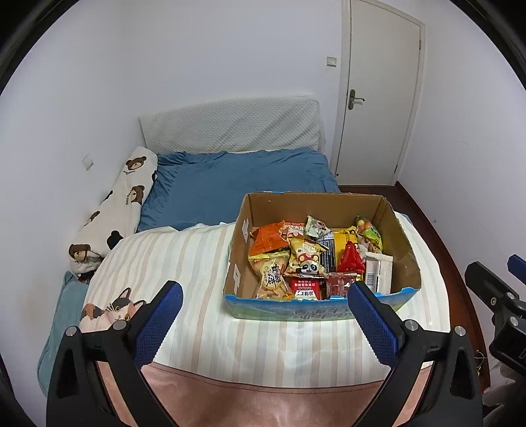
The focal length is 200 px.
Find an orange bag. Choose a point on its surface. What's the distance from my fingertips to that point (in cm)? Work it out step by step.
Where the fingertips would meet: pixel (263, 274), depth ~ 13.1 cm
Orange bag: pixel (268, 238), depth ~ 42.1 cm
Ahead = object depth - fingertip depth = 42.1 - 13.1 = 29.0 cm
Right of the fingertips ~ 1.0 cm
Down from the fingertips ~ -0.1 cm
Distance = sqrt(ahead**2 + right**2 + down**2) = sqrt(29.0**2 + 1.0**2 + (-0.1)**2) = 29.0 cm
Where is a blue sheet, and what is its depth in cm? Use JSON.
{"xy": [230, 184], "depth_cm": 126.5}
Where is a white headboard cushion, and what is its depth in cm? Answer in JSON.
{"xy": [230, 126], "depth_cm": 147.4}
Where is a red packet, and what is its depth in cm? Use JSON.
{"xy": [351, 261], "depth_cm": 35.4}
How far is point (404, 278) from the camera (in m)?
0.31
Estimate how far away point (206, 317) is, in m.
0.35
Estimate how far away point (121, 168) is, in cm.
118.6
